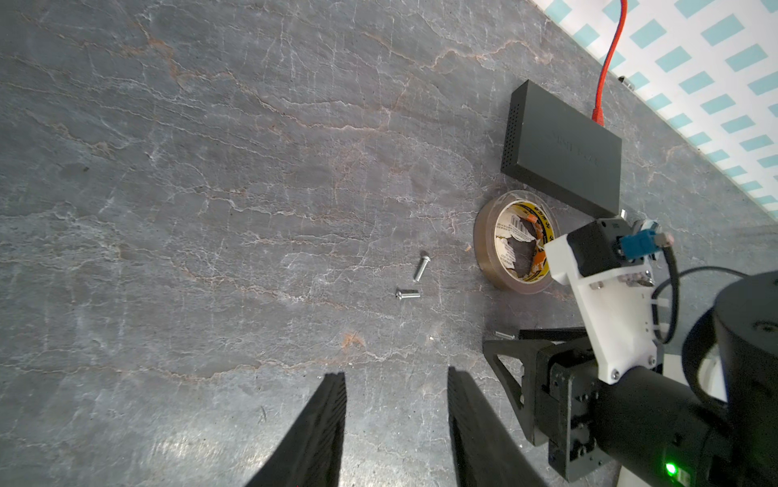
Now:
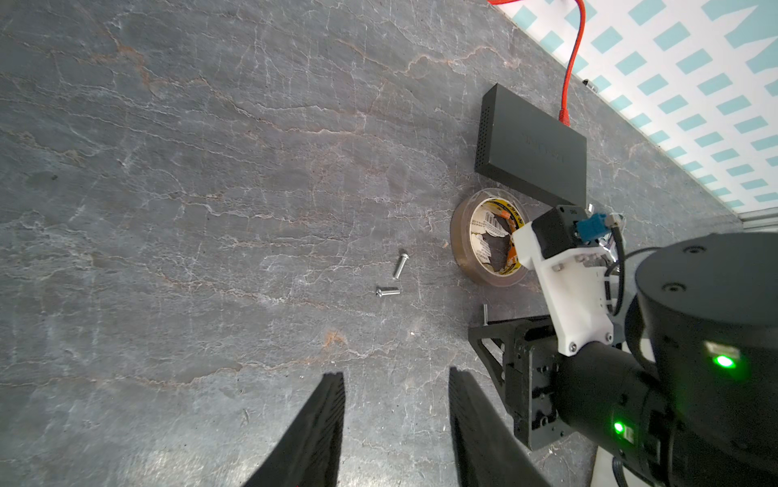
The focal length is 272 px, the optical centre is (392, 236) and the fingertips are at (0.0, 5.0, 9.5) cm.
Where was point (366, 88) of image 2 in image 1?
[391, 83]
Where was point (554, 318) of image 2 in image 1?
[593, 341]
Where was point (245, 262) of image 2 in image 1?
[266, 259]
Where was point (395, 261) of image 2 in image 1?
[416, 263]
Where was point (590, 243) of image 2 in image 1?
[634, 261]
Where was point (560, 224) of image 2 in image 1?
[602, 239]
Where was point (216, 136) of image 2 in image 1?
[240, 130]
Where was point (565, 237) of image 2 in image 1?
[607, 254]
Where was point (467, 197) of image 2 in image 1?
[493, 199]
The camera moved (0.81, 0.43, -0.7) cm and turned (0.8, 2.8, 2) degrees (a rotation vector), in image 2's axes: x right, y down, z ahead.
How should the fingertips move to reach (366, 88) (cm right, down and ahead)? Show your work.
Same point in image 1: (391, 83)
Lens distortion: small
Corrected for the turn = (391, 83) rotated by (-0.8, -2.8, -2) degrees = (373, 88)
Disparity in x = 373 - 366 = 7 px, too small to triangulate
Depth ≈ 27.8 cm
Right of the camera ≈ -2.6 cm
Down from the camera ≈ -14.2 cm
From the fingertips = (right, down, depth) - fingertips = (-2.6, -14.2, 27.8) - (0.0, 5.0, 9.5) = (-2.6, -19.2, 18.3) cm
Would closing now pinch that exact spot? no
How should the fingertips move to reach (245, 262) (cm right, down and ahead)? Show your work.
Same point in image 1: (266, 259)
Lens distortion: small
Corrected for the turn = (266, 259) rotated by (-0.8, -2.8, -2) degrees = (250, 268)
Disparity in y = 268 - 262 = 6 px, too small to triangulate
Depth ≈ 21.1 cm
Right of the camera = (x - centre x) · depth / focal length = (245 - 392) · 21.1 / 272 = -11.4 cm
Down from the camera = (y - centre y) · depth / focal length = (262 - 236) · 21.1 / 272 = 2.0 cm
From the fingertips = (right, down, depth) - fingertips = (-11.4, 2.0, 21.1) - (0.0, 5.0, 9.5) = (-11.4, -3.0, 11.6) cm
Would closing now pinch that exact spot? no
